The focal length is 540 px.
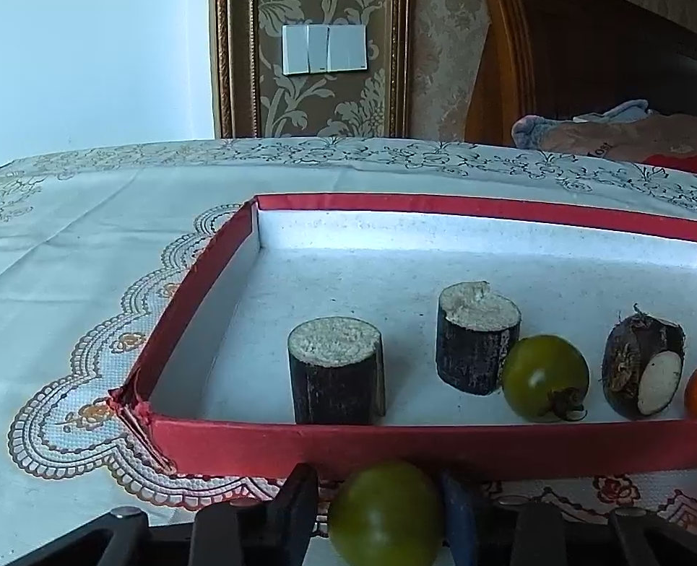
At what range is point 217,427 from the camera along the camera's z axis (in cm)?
15.2

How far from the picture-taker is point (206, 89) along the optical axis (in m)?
0.825

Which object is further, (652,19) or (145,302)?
(652,19)

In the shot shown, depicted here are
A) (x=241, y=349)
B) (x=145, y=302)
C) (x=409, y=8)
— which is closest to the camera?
(x=241, y=349)

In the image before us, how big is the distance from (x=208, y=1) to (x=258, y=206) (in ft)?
2.036

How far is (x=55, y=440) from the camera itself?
0.188 m

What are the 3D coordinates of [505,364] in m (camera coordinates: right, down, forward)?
(0.059, 0.030, 0.197)

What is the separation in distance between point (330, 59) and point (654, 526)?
0.961m

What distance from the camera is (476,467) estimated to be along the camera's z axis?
0.163 meters

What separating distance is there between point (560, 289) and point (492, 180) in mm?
207

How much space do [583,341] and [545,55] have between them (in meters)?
1.142

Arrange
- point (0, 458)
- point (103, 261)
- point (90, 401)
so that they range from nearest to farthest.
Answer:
point (0, 458) → point (90, 401) → point (103, 261)

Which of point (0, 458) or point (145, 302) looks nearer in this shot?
point (0, 458)

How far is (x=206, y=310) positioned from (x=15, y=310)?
0.447ft

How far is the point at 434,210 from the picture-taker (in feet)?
1.058

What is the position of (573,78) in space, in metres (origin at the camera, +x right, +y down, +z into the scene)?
(0.570, -0.548, 1.252)

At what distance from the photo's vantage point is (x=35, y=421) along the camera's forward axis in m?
0.197

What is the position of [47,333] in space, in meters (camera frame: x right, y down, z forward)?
(-0.161, 0.023, 0.256)

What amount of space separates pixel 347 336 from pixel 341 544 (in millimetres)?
80

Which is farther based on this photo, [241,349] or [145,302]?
[145,302]

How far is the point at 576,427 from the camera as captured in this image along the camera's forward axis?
152 millimetres

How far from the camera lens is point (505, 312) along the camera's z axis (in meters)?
0.213

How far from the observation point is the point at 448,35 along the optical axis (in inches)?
44.51
